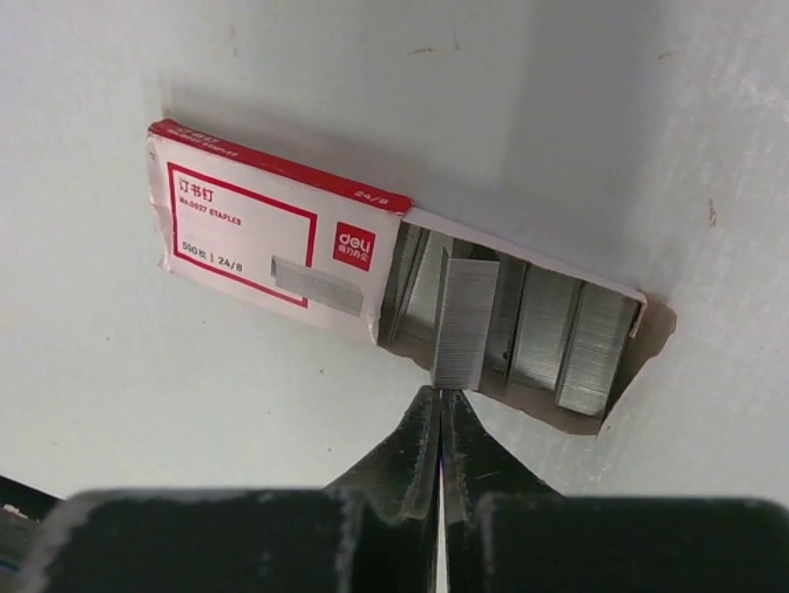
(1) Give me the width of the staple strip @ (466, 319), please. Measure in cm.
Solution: 1.2
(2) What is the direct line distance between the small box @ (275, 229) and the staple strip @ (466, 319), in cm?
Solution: 5.1
